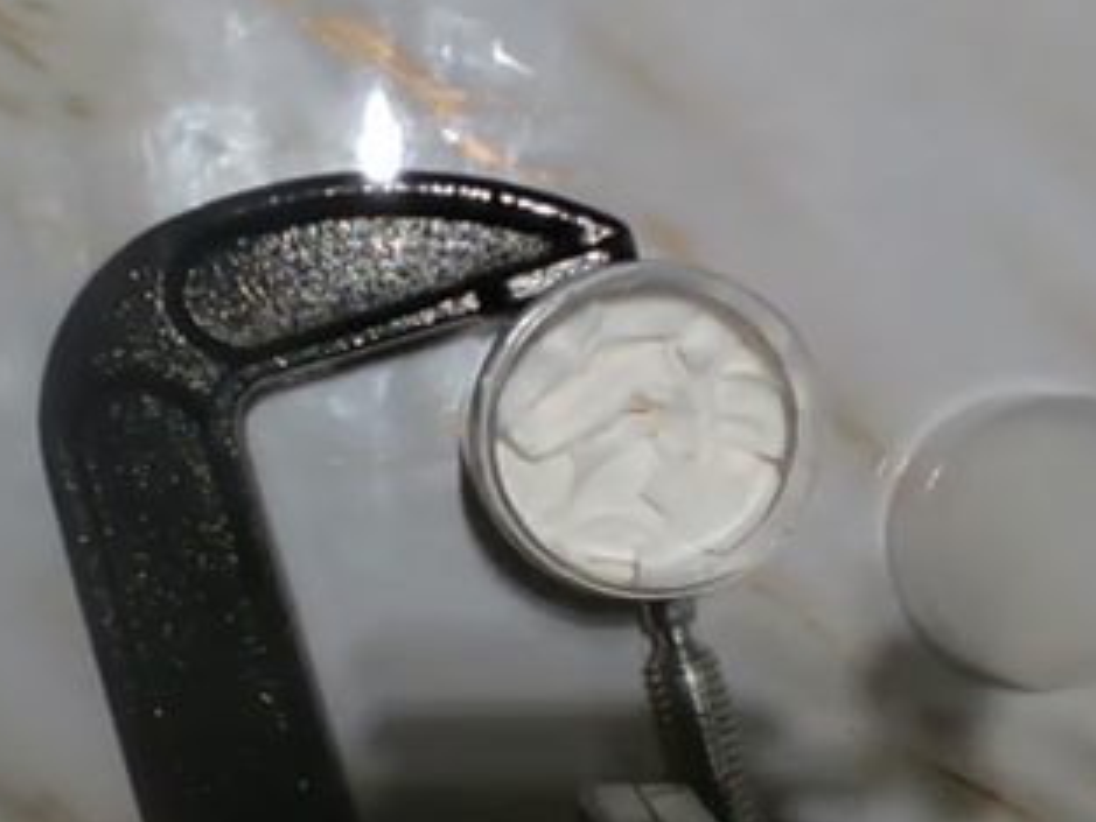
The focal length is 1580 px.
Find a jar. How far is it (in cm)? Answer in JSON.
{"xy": [639, 424], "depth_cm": 30.8}
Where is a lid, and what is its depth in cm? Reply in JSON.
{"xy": [1038, 536], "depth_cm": 36.2}
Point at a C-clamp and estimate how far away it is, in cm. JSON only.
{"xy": [176, 592], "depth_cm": 35.3}
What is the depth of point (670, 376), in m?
0.307
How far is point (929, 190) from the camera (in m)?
0.360
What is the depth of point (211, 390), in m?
0.351
